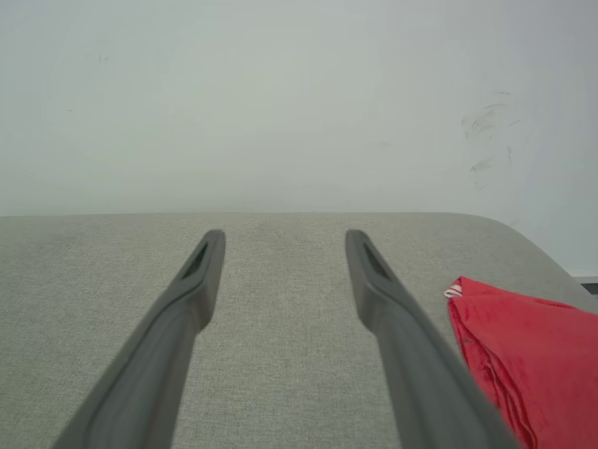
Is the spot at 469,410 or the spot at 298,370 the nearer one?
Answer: The spot at 469,410.
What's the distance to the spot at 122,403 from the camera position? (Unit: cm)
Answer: Approx. 5.3 cm.
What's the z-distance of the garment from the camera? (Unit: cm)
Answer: Approx. 24.0 cm.
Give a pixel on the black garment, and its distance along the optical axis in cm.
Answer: Not in this picture.
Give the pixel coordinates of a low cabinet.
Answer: No low cabinet in this image.
